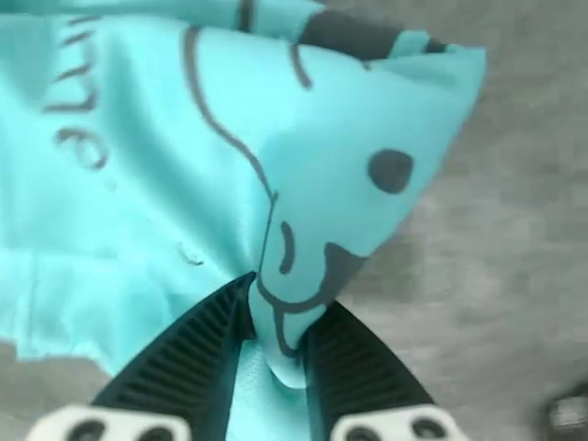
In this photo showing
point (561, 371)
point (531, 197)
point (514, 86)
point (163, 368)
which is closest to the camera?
point (163, 368)

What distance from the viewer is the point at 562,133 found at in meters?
0.144

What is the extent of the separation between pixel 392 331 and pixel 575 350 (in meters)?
0.089

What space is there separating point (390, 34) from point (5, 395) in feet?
0.876

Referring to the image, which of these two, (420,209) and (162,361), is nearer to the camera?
(162,361)

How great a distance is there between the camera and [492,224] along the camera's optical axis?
16.4cm

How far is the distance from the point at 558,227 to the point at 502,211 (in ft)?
0.081

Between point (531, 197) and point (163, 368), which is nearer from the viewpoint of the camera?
point (163, 368)

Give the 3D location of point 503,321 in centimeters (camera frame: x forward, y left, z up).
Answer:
(19.1, -9.2, -4.6)

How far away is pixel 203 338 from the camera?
10.0cm

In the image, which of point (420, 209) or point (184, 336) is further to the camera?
point (420, 209)

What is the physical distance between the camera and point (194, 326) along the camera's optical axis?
0.338 ft

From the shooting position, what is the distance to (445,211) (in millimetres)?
162

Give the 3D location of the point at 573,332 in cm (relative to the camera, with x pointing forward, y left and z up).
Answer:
(19.3, -12.5, -5.2)

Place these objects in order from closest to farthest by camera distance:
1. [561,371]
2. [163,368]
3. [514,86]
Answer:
[163,368], [514,86], [561,371]

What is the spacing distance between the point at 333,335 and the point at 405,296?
9.1 centimetres

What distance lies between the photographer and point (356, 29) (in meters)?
0.127

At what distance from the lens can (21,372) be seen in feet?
0.718

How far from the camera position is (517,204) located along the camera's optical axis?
0.522 feet

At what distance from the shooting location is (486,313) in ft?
0.619

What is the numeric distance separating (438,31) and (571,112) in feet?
0.181

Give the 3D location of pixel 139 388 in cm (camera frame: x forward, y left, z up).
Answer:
(8.2, 3.2, -3.3)

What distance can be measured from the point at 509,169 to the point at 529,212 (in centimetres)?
2.2
